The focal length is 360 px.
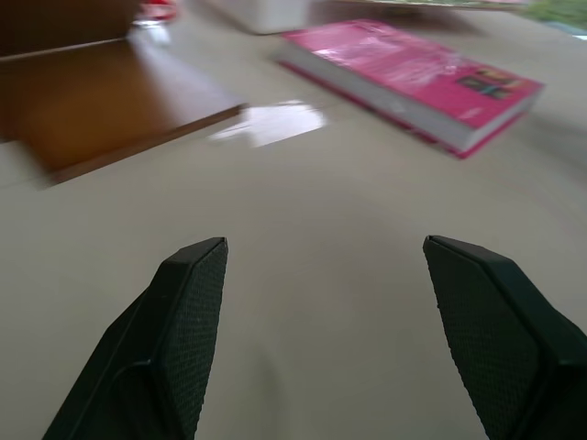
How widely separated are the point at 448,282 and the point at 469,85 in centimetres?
26.7

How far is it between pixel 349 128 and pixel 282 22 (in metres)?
0.219

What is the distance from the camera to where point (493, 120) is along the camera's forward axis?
26.5 cm

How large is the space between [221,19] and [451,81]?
11.31 inches

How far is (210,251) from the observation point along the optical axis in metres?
0.087

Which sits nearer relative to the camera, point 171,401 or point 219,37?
point 171,401

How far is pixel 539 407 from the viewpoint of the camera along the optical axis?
0.059m

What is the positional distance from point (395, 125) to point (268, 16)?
218 millimetres

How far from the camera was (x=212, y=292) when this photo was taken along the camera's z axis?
86 mm

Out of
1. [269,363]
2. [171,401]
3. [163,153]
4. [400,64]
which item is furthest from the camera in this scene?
[400,64]

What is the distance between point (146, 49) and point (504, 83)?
12.71 inches

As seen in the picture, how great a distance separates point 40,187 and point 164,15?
0.318 metres

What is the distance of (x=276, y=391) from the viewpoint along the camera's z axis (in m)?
0.115

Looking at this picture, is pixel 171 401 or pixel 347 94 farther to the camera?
pixel 347 94

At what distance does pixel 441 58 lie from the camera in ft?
1.109

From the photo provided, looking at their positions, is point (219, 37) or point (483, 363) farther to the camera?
point (219, 37)

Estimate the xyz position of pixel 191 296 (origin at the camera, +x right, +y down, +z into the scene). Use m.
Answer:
(-0.020, 0.015, 0.071)

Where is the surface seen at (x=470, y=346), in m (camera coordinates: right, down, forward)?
(0.038, 0.027, 0.076)

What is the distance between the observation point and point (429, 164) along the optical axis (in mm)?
250

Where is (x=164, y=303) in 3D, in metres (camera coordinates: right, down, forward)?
(-0.023, 0.015, 0.066)

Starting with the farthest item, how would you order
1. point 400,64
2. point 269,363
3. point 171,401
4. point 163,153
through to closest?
point 400,64 → point 163,153 → point 269,363 → point 171,401

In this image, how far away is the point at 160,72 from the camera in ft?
0.995

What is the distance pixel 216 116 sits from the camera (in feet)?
0.869
